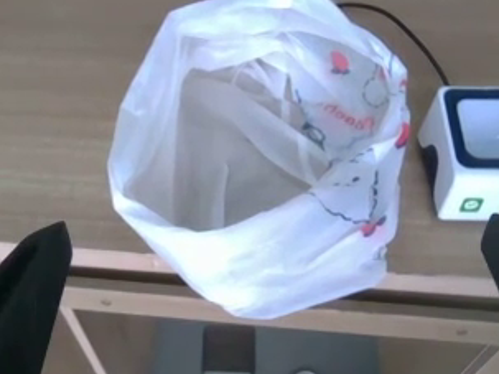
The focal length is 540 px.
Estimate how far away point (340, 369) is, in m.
1.154
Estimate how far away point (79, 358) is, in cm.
104.3
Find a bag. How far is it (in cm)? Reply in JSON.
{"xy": [264, 135], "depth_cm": 53.8}
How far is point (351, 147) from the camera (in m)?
0.538
